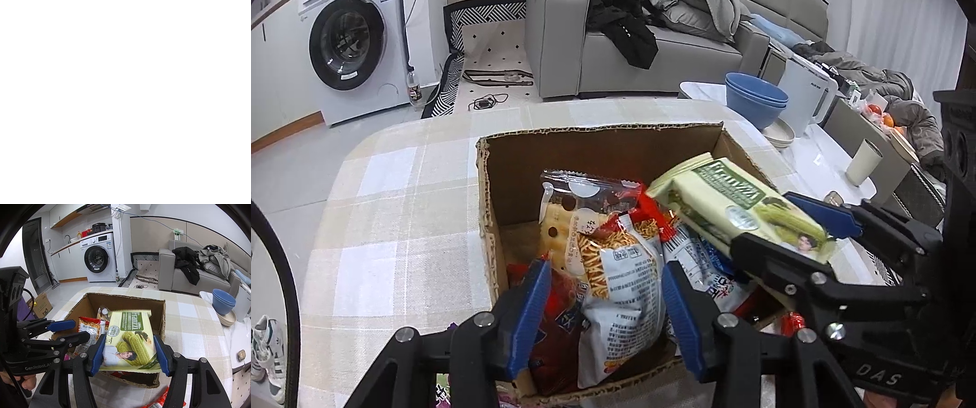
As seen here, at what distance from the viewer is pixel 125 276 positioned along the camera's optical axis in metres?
1.641

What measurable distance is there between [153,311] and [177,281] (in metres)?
1.189

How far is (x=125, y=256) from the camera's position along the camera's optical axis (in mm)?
1446

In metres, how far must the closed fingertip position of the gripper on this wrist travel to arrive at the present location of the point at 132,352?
0.037

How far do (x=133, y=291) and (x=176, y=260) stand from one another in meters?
0.996

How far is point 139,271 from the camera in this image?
74.52 inches

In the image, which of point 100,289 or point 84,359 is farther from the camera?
point 100,289

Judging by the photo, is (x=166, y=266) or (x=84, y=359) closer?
(x=84, y=359)

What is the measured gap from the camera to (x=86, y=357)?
66mm

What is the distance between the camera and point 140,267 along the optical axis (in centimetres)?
184.0

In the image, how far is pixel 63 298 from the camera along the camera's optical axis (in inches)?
59.49

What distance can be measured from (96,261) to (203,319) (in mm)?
1832

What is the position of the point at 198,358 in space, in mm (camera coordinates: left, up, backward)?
(-190, -127, -193)

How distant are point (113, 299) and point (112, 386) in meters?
0.213

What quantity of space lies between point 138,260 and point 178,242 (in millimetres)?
888

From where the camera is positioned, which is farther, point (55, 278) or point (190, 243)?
point (55, 278)

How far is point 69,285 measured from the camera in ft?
6.383

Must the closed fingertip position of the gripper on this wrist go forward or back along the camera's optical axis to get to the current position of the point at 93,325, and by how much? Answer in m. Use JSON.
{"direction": "forward", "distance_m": 0.040}

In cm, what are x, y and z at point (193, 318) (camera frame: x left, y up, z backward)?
(-23.6, -2.2, -30.0)

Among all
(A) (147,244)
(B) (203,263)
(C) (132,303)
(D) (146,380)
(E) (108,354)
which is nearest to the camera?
(E) (108,354)

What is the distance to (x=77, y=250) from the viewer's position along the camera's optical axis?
1.394m

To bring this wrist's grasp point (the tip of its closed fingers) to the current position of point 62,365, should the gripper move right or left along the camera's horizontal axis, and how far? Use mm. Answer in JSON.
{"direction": "left", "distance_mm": 58}

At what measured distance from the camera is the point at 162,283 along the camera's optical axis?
1.271 metres

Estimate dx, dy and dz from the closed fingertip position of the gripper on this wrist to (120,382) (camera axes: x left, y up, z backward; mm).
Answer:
(24, -122, -46)

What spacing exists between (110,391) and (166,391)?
125 millimetres

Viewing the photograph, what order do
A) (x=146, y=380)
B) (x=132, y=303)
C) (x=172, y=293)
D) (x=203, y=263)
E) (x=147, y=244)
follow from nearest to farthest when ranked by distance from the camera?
(x=146, y=380)
(x=132, y=303)
(x=172, y=293)
(x=203, y=263)
(x=147, y=244)

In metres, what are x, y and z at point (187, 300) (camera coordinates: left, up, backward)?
(-0.263, 0.055, -0.381)
